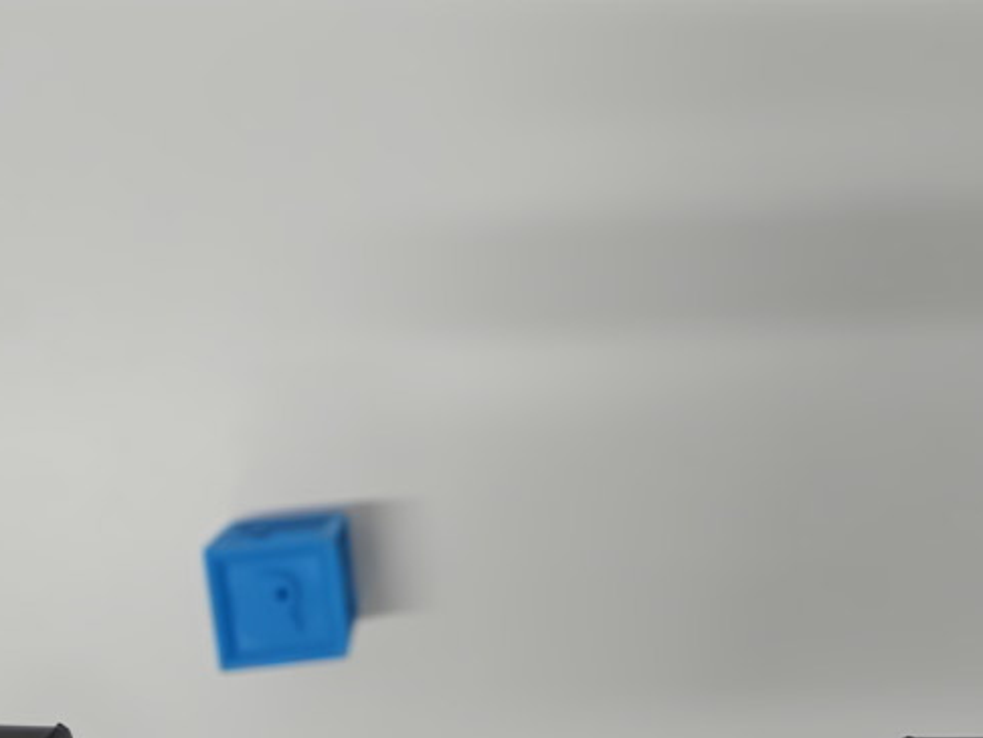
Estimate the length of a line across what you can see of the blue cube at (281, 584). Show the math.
Physical size ≈ 6.5 cm
Edges: (274, 516), (290, 661)
Apparent size = √((290 − 274)² + (661 − 516)²) = 146 px
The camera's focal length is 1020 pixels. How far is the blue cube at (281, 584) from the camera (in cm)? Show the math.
Depth = focal length × physical size ÷ apparent size = 1020 × 6.5 ÷ 146 = 45.4 cm
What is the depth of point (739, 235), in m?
0.454
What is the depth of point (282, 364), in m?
0.452
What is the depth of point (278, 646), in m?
0.426
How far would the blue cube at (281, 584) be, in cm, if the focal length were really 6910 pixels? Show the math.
Depth = focal length × physical size ÷ apparent size = 6910 × 6.5 ÷ 146 = 307.6 cm
